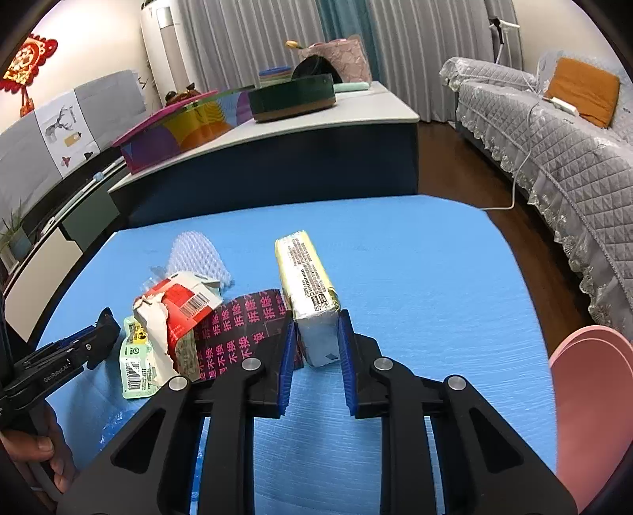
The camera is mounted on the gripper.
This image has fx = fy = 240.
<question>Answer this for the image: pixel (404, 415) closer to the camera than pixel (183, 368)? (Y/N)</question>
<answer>Y.</answer>
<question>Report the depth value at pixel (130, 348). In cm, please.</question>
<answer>The depth is 17.3cm.</answer>
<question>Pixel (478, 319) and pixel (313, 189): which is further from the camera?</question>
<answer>Pixel (313, 189).</answer>
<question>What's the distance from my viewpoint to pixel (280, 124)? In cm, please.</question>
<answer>I'd say 28.4cm.</answer>
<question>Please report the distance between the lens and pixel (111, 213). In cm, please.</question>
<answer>It's about 101.2cm away.</answer>
